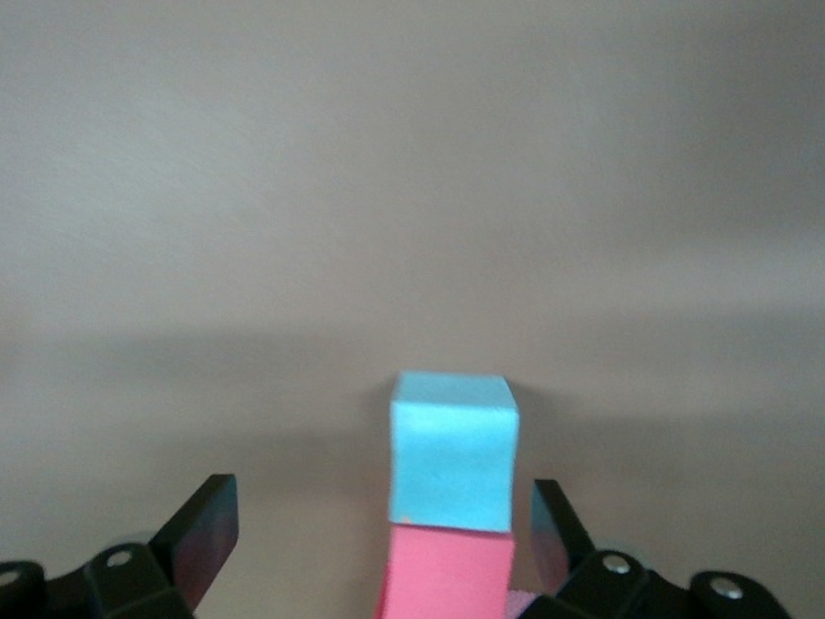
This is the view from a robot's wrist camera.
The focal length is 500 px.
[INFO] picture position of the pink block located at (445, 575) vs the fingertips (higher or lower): Lower.
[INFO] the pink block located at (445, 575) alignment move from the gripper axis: 1.0 inches to the right, then 2.8 inches down.
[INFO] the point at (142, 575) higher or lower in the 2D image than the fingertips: Lower.
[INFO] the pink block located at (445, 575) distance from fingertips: 4.2 inches.
